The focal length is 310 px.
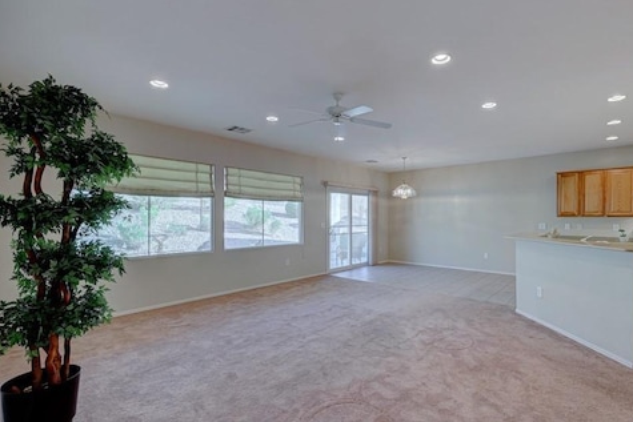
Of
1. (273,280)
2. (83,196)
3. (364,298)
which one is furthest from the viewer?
(273,280)

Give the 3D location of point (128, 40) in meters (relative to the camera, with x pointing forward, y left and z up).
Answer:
(2.64, 1.41, 1.30)

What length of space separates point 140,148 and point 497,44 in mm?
4634

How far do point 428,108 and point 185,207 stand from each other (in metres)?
3.98

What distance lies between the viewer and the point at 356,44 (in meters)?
2.47

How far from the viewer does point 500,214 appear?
22.9 ft

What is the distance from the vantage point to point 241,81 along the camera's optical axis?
328 cm

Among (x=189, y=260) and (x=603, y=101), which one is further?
(x=189, y=260)

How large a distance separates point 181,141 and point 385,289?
424 cm

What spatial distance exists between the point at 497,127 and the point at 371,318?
3.34 m

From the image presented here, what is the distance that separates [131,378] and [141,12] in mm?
2815

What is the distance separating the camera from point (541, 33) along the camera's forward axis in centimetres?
215

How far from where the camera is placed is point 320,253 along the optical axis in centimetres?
729

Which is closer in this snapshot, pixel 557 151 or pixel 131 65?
pixel 131 65

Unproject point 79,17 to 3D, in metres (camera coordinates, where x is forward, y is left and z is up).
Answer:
(2.39, 1.59, 1.31)

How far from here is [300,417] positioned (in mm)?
2139

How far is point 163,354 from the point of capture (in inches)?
129

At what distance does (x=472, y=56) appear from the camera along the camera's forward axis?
252 centimetres

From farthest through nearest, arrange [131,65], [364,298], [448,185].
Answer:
1. [448,185]
2. [364,298]
3. [131,65]

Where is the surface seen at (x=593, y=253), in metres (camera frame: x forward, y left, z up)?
(2.93, -2.88, -0.44)

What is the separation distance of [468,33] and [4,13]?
3190mm

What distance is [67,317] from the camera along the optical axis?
82.7 inches

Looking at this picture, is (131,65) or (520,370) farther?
(131,65)
